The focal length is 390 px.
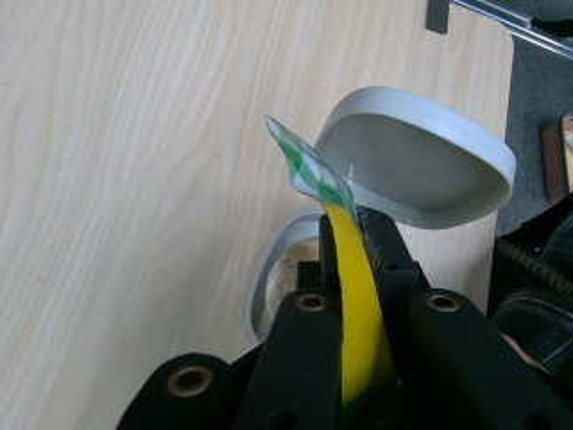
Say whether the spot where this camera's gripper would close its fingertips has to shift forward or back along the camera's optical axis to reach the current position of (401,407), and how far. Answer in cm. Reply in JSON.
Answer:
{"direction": "back", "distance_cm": 4.6}

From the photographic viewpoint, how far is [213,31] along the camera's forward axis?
317mm

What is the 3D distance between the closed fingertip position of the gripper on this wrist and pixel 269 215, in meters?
0.184

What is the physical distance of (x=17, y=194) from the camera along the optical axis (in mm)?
273

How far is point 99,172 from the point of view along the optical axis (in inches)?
11.13

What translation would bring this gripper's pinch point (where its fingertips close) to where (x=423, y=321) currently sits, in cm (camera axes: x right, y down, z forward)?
(0.4, 1.1, -4.7)

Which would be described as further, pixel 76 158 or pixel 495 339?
pixel 76 158

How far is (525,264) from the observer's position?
0.913 ft

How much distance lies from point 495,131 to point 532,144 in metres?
0.985

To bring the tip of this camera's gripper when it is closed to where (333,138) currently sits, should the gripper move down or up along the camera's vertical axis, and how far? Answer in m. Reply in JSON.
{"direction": "up", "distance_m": 0.039}

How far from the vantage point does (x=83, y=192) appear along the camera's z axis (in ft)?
0.914

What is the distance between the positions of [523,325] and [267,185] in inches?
7.72

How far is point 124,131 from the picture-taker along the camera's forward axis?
291 mm

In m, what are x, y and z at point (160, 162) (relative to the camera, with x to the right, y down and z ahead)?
(-0.091, -0.038, 0.290)

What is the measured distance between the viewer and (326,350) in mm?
60

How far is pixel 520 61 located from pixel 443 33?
1.073m

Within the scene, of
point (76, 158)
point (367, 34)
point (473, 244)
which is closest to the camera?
point (76, 158)

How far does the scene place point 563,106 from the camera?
1.174 meters

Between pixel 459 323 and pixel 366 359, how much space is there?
18 mm

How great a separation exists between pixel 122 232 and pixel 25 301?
7.1 centimetres

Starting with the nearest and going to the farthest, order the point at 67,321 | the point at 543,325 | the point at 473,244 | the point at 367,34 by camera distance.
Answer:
the point at 543,325 < the point at 67,321 < the point at 473,244 < the point at 367,34

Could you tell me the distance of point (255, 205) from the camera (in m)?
0.293

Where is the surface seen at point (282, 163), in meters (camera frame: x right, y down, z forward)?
(-0.003, -0.039, 0.303)

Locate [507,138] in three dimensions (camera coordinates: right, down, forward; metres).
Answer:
(0.671, -0.231, 1.121)

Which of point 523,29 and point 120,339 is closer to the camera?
point 120,339

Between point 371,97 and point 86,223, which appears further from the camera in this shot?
point 86,223

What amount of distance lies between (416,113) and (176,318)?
0.213 m
